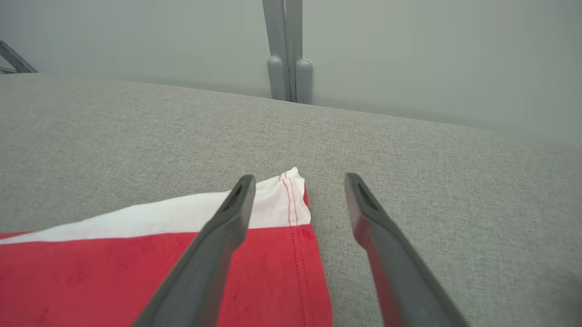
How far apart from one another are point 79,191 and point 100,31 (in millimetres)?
603

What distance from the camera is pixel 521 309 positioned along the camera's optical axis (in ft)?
0.480

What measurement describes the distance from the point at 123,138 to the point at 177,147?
0.065 meters

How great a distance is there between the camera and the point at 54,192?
0.205 metres

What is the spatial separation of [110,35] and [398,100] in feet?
2.474

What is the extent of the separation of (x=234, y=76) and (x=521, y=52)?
59.1 centimetres

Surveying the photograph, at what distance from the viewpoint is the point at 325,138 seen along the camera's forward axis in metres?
0.233

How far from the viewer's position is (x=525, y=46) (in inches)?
14.02

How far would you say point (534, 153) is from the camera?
0.223 metres

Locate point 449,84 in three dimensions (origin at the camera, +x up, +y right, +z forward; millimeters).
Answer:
(159, 329, 454)

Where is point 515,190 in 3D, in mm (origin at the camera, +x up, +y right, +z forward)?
(-26, 205, 196)

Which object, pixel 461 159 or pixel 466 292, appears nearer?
pixel 466 292

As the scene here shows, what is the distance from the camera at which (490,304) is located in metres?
0.149

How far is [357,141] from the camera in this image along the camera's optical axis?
0.231m

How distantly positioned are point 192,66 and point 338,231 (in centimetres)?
60.2

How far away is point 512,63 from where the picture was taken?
0.385m

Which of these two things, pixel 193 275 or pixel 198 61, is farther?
pixel 198 61

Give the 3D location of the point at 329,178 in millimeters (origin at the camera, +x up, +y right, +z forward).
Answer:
(-15, 36, 204)

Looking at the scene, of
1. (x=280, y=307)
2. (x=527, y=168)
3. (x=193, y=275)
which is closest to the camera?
(x=193, y=275)

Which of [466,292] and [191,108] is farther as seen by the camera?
[191,108]

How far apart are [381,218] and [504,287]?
15.9 centimetres

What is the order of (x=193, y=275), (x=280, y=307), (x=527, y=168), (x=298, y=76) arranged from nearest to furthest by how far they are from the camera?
(x=193, y=275)
(x=280, y=307)
(x=527, y=168)
(x=298, y=76)

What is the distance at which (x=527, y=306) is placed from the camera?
0.147 meters
